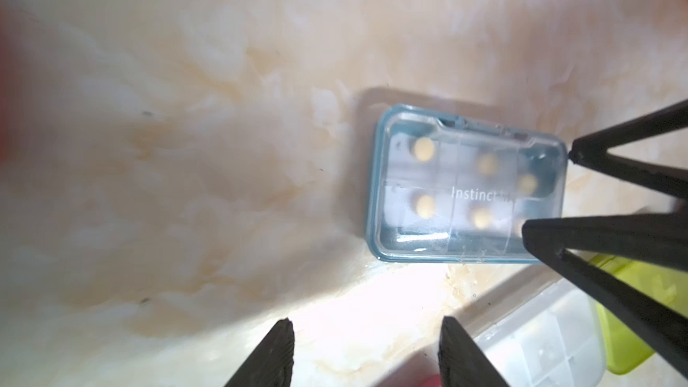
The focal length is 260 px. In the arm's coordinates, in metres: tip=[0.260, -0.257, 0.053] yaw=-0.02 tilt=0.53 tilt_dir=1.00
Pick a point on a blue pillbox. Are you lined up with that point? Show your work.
Blue pillbox: pixel (465, 188)
Where the gripper would land: (337, 292)
Gap right in the image ≈ 0.069 m
Gap up in the image ≈ 0.049 m
Image right, in the arm's axes = (cos(yaw), sin(yaw)) = (cos(-0.02), sin(-0.02)) = (1.000, -0.020)
Image up, in the arm's axes = (-sin(yaw), cos(yaw)) = (0.020, 1.000)
Move = gap right * image right + gap up * image up = 0.069 * (1.000, -0.020) + 0.049 * (0.020, 1.000) = (0.070, 0.048) m
Target = tip + move = (0.260, -0.257) + (0.070, 0.048) = (0.330, -0.209) m
Distance to move = sqrt(0.070^2 + 0.048^2) = 0.085 m
Lined up (within 0.02 m)? 0.085 >= 0.02, so no
